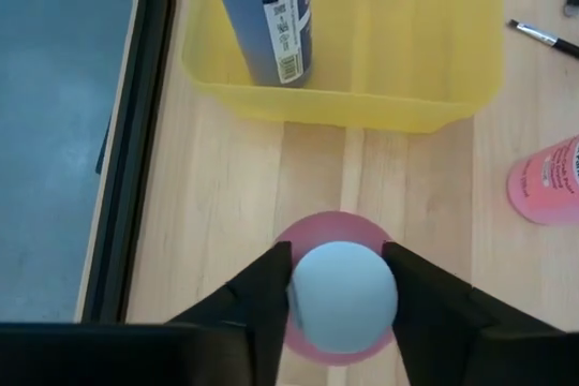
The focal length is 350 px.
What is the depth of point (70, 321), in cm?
108.9
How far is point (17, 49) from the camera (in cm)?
125.2
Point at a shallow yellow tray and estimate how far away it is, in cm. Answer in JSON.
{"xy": [405, 76], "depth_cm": 26.5}
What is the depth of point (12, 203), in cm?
115.8
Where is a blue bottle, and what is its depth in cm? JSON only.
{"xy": [270, 21], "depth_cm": 18.0}
